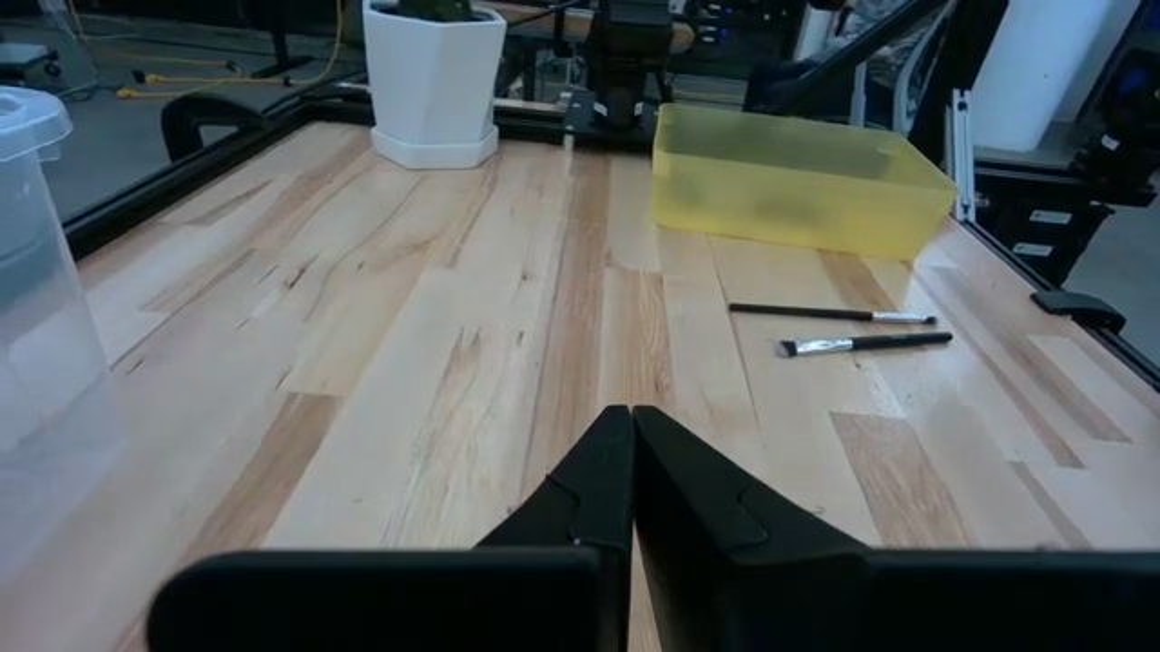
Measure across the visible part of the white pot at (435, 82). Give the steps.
True size ≈ 12.2 cm
Edges: (368, 84), (493, 84)
Size in the image = 493 - 368 = 125 px
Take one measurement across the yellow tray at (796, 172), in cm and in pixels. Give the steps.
True size ≈ 24.5 cm
Edges: (651, 161), (951, 204)
Size in the image = √((951 - 651)² + (204 - 161)²) = 303 px
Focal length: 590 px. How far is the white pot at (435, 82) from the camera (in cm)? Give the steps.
Distance = focal length · true size / size in the image = 590 · 12.2 / 125 = 57.6 cm
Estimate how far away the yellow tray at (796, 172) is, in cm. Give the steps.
Distance = focal length · true size / size in the image = 590 · 24.5 / 303 = 47.7 cm
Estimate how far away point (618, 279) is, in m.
0.44
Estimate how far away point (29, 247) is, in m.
0.20
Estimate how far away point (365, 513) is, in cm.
25.3
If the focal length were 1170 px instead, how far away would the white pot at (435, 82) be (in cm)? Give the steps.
Distance = focal length · true size / size in the image = 1170 · 12.2 / 125 = 114.2 cm
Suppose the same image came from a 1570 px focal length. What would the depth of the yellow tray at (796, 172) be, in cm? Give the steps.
Distance = focal length · true size / size in the image = 1570 · 24.5 / 303 = 126.9 cm
